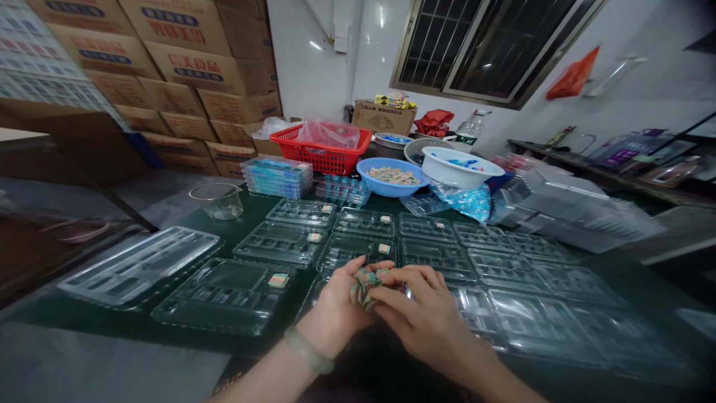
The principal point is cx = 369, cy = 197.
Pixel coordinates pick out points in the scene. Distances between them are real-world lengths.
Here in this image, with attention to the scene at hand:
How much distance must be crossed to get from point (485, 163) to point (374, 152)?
0.521 metres

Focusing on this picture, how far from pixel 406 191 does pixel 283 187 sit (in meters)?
0.371

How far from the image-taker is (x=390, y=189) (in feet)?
1.914

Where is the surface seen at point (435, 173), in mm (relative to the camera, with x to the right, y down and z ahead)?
(206, -100, 557)

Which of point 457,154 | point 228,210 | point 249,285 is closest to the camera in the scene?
point 249,285

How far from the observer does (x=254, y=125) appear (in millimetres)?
1265

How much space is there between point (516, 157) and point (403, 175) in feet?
2.304

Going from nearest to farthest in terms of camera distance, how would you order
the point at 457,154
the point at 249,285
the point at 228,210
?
the point at 249,285, the point at 228,210, the point at 457,154

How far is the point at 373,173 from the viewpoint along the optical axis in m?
0.695

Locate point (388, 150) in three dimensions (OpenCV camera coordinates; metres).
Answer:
(0.097, -0.330, 0.932)

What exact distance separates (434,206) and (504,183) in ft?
1.057

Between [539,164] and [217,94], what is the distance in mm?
1863

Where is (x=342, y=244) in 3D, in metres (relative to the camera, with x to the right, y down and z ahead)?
(-0.060, 0.138, 0.387)

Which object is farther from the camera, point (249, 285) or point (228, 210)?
point (228, 210)

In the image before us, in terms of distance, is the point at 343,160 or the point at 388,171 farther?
the point at 388,171

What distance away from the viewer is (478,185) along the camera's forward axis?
56.7cm

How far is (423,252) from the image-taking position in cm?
40.5

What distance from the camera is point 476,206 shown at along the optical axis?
1.865 ft

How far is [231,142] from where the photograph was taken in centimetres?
134.2

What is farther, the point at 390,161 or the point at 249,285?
the point at 390,161

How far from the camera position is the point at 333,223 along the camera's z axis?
1.431 ft

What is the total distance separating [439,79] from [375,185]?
73.91 inches

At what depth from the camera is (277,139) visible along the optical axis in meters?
0.585
